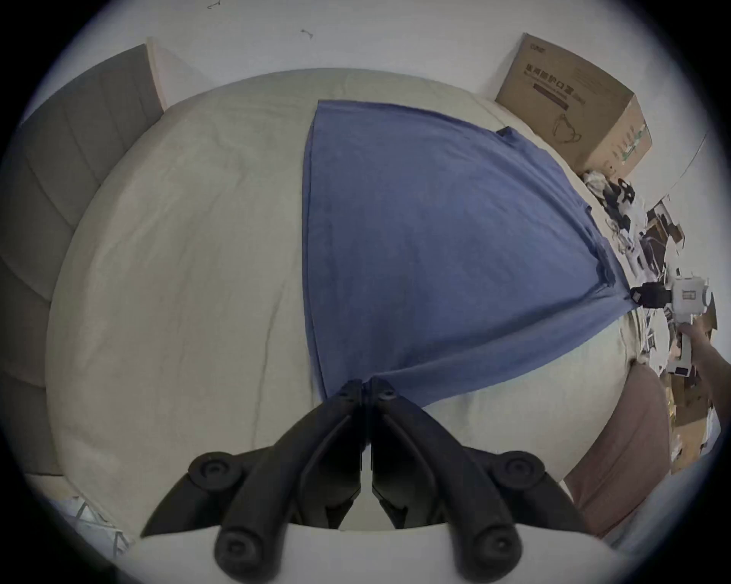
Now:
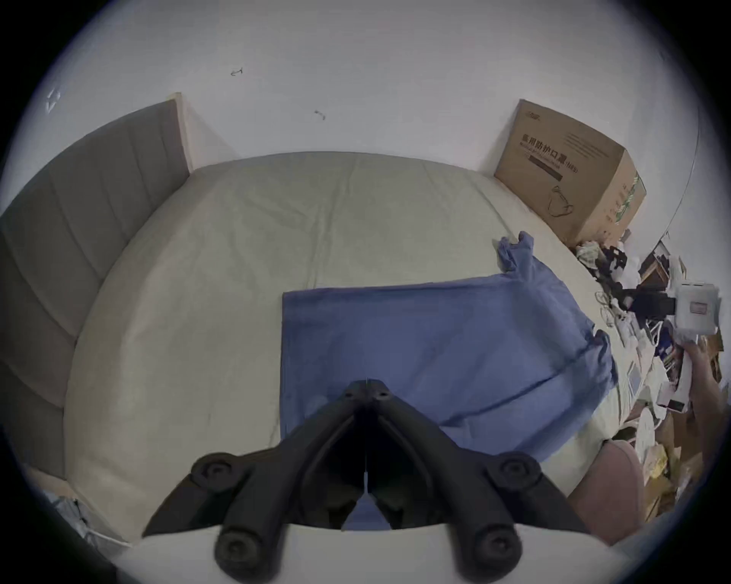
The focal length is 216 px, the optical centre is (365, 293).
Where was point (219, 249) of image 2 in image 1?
[201, 148]
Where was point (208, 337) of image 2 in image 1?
[186, 228]
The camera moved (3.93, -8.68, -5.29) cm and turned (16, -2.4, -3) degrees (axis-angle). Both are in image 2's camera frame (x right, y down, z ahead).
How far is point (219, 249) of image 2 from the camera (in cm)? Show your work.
Same point in image 1: (201, 148)
Lens distortion: too large to triangulate
Estimated depth ≈ 34.8 cm
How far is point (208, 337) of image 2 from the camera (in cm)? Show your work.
Same point in image 1: (186, 228)
Lens distortion: too large to triangulate
Estimated depth ≈ 24.3 cm
